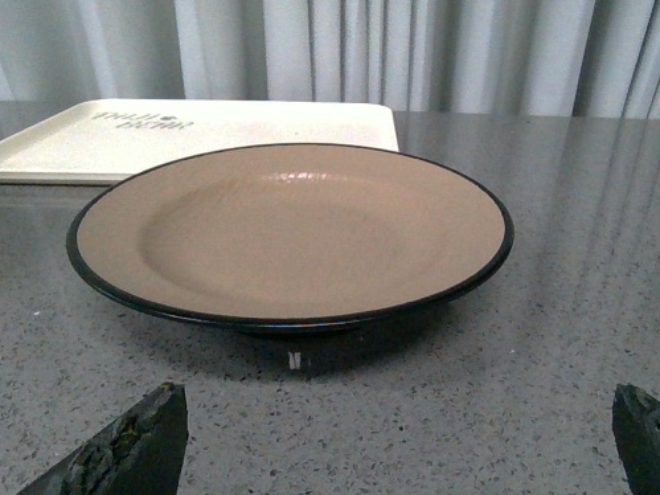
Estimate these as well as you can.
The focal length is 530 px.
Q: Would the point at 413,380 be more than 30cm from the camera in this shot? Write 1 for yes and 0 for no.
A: 0
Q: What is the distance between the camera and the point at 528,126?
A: about 63.4cm
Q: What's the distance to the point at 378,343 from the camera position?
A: about 25.4cm
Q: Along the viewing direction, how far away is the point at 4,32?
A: about 70.2cm
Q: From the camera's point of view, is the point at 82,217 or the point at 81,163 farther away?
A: the point at 81,163
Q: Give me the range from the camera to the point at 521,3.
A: about 63.8cm
